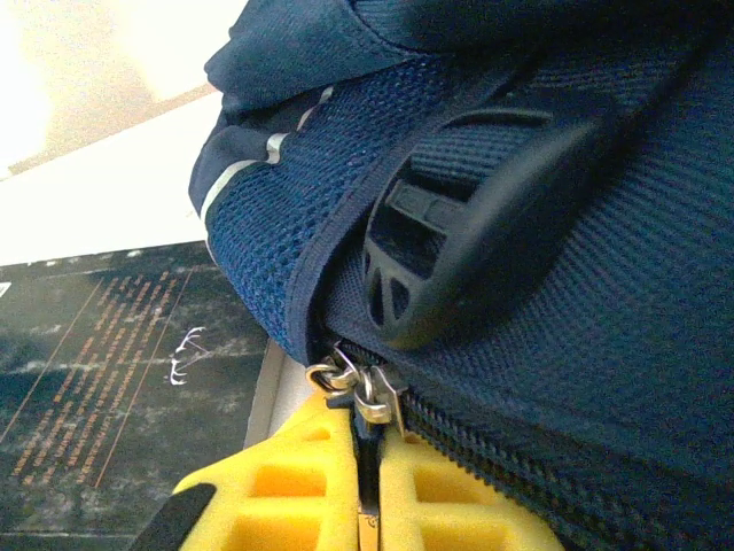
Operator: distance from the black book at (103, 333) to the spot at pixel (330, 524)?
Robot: 186 millimeters.
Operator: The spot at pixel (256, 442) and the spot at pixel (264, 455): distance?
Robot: 90 millimeters.
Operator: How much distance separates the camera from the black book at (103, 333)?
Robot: 202 millimeters.
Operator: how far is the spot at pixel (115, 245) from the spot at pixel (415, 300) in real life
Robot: 277 millimeters.
